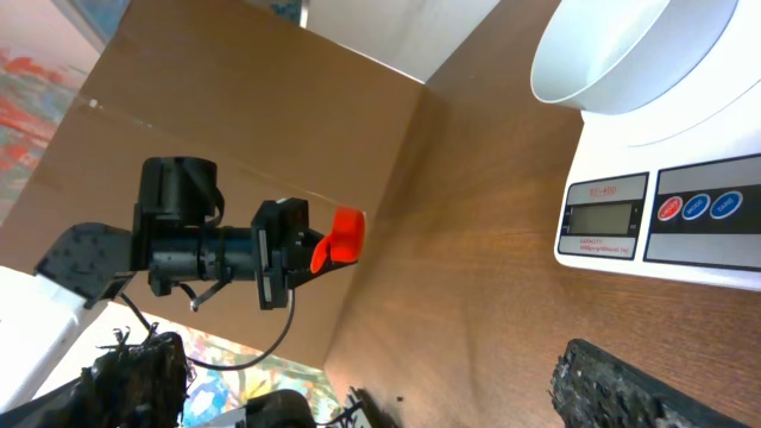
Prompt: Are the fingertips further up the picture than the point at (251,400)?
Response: yes

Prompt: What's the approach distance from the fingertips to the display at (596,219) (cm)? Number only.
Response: 17.0

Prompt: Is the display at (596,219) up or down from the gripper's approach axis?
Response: down

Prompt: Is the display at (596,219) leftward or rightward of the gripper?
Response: right

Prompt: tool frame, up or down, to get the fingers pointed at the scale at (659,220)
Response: down

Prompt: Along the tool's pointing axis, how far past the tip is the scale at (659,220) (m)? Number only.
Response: 0.129

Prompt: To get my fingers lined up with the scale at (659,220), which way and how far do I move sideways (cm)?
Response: 16.2 to the right

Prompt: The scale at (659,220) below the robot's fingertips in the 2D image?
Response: no

